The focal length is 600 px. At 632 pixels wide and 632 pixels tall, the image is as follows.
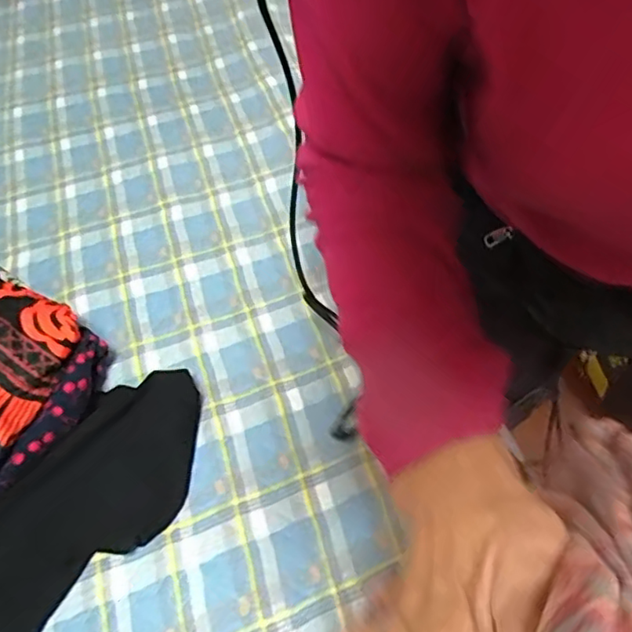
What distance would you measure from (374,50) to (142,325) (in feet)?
1.723

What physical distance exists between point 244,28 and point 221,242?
19.13 inches

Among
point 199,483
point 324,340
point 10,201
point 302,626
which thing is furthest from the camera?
point 10,201

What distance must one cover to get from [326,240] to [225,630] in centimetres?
37.3

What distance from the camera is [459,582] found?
217mm

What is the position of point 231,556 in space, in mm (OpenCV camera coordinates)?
(-75, 216, 569)

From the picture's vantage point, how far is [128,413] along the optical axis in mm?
623

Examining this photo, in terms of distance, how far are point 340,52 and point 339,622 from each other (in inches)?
18.44

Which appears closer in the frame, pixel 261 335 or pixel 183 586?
pixel 183 586

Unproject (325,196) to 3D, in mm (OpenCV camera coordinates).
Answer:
(6, -70, 343)

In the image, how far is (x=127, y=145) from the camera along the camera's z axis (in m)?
0.906

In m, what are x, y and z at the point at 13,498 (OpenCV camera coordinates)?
(-0.277, 0.165, 0.584)

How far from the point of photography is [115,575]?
1.893 ft

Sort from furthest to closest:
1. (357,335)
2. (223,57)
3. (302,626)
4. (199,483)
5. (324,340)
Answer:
(223,57)
(324,340)
(199,483)
(302,626)
(357,335)

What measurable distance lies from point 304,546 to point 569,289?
0.336m

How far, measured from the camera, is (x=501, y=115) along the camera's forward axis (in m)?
0.280

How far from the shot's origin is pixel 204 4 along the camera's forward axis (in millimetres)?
1097

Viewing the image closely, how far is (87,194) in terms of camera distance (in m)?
0.858

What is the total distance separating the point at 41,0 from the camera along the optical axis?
1.119m

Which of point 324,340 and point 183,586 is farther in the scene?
point 324,340

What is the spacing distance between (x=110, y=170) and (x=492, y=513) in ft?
2.634

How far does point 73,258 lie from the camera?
78.9 cm

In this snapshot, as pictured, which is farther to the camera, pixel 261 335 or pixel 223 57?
pixel 223 57
